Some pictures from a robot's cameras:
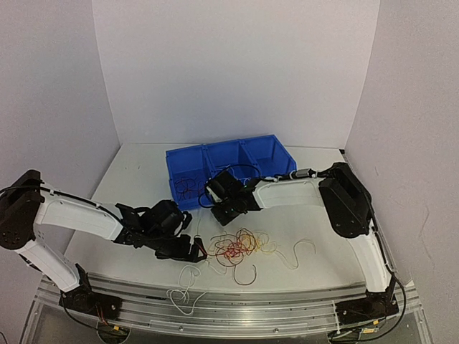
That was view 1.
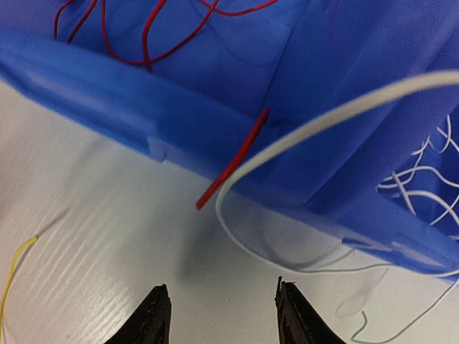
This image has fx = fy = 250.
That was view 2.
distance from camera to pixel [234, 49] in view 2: 0.122 m
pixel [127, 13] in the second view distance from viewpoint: 0.116 m
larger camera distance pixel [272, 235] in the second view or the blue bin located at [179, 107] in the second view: Pixel [272, 235] in the second view
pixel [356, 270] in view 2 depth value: 0.122 m
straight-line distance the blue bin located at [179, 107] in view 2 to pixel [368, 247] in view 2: 0.084 m
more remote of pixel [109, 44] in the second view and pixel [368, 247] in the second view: Pixel [109, 44] in the second view
